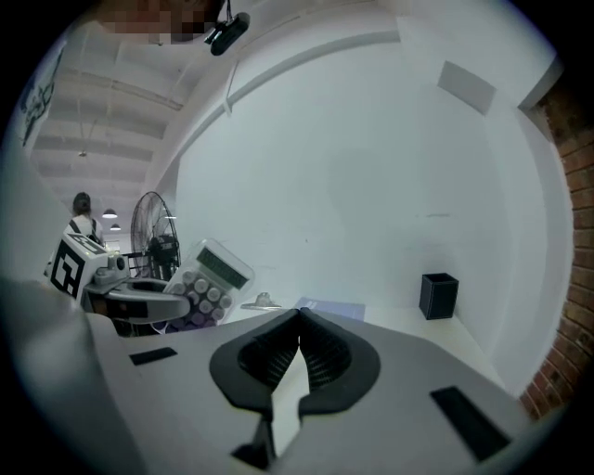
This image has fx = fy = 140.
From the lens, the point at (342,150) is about 47.8 cm away.
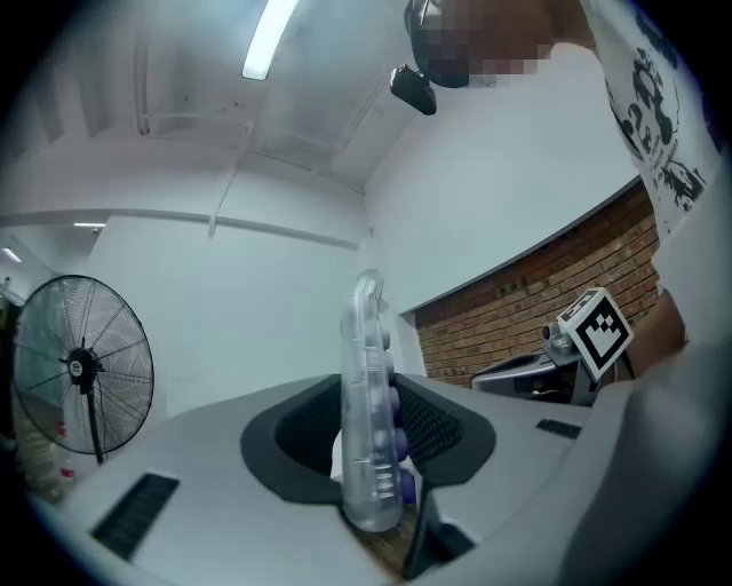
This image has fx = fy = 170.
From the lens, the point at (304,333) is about 113.2 cm away.
